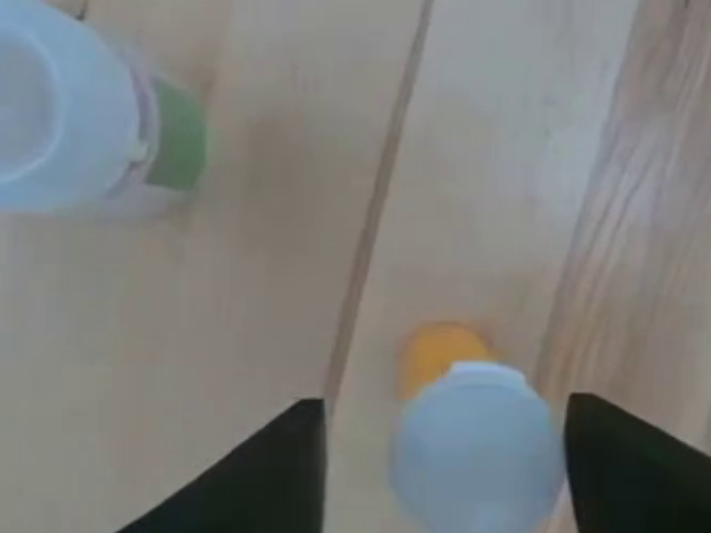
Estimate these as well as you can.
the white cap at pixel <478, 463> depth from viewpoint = 10 cm
